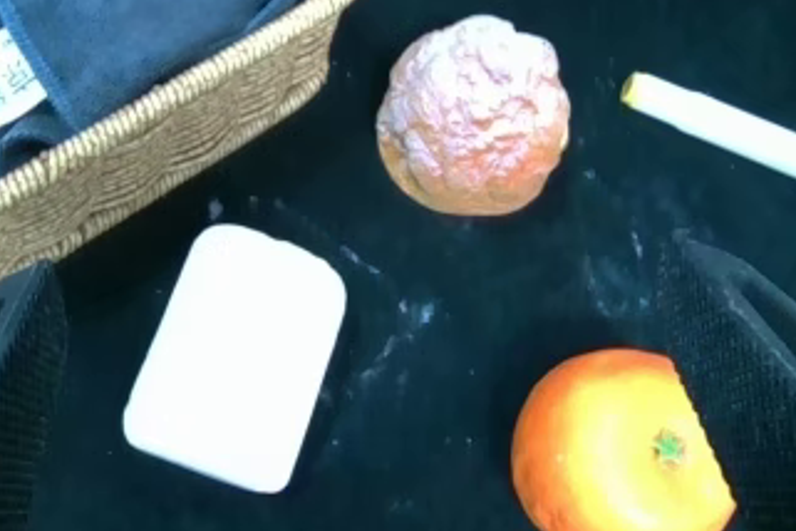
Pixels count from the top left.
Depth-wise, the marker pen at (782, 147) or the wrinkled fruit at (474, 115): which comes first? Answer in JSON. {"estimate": "wrinkled fruit"}
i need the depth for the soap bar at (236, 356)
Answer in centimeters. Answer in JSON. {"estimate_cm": 27}
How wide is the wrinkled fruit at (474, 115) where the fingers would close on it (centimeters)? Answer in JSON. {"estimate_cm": 7}
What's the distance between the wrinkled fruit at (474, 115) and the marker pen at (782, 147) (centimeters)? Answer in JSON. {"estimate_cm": 17}
